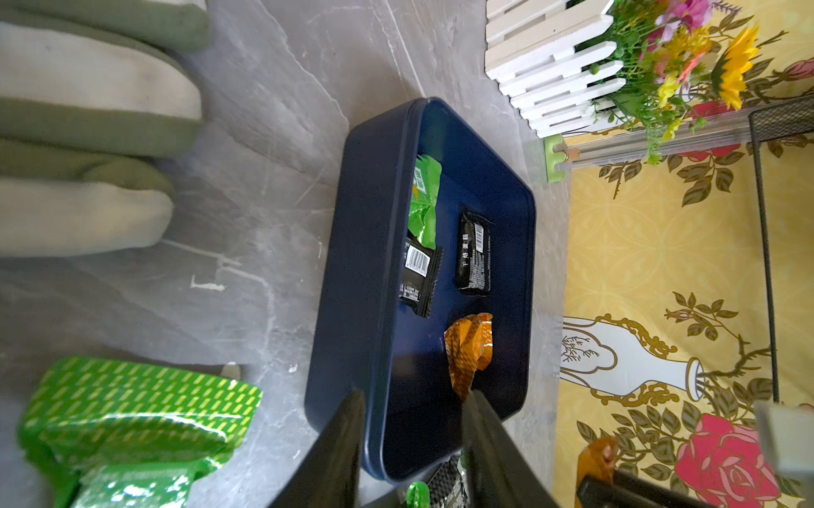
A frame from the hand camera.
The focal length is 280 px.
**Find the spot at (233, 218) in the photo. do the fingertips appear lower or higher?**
lower

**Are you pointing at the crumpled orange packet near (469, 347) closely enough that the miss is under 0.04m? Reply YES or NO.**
NO

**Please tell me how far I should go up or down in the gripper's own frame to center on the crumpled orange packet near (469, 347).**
0.092m down

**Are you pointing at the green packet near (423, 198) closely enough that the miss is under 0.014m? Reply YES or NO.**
NO

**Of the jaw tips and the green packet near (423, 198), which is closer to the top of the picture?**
the green packet near (423, 198)

